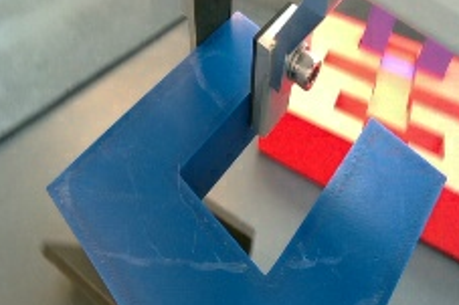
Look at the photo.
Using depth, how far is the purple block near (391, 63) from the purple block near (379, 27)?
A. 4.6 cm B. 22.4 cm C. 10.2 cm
A. 4.6 cm
